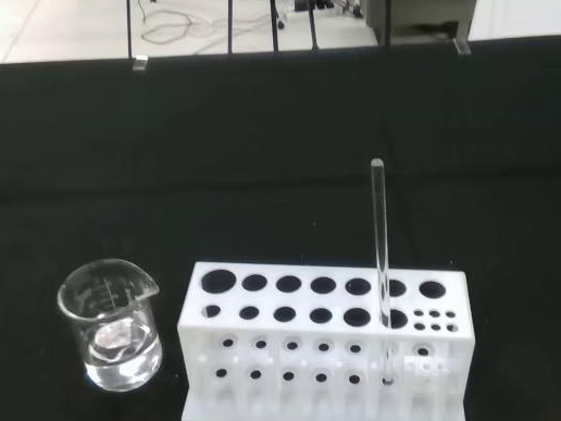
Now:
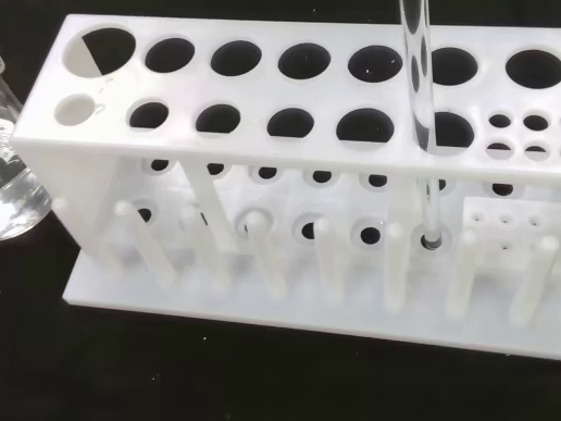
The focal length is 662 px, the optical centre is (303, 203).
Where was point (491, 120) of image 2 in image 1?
[415, 313]
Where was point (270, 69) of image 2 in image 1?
[307, 289]
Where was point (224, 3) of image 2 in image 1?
[254, 248]
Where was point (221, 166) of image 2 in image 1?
[263, 344]
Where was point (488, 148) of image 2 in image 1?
[414, 326]
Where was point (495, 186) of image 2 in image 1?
[419, 351]
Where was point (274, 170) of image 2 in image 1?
[296, 344]
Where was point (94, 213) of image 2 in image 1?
[209, 367]
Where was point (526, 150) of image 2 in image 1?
[431, 326]
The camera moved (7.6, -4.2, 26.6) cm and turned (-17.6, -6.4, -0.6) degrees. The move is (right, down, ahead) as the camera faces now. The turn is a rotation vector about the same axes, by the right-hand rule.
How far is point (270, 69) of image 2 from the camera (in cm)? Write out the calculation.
In image 1: (307, 289)
Lens distortion: small
With the camera's turn undone = (307, 289) rotated by (17.6, 6.4, 0.6) degrees = (382, 84)
Shift in x = 382 - 270 = 112 px
Pixels from centre = 382 - 303 = 79 px
Depth = (focal length × move right - pixels from centre × move ahead) / shift = (662 × 7.6 - 79 × 26.6) / 112 = (5031.2 - 2101.4) / 112 = 2929.8 / 112 = 26.2 cm
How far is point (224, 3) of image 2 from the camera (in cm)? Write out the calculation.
In image 1: (254, 248)
Lens distortion: small
With the camera's turn undone = (254, 248) rotated by (17.6, 6.4, 0.6) degrees = (329, 41)
Shift in x = 329 - 224 = 105 px
Pixels from centre = 329 - 303 = 26 px
Depth = (focal length × move right - pixels from centre × move ahead) / shift = (662 × 7.6 - 26 × 26.6) / 105 = (5031.2 - 691.6) / 105 = 4339.6 / 105 = 41.3 cm
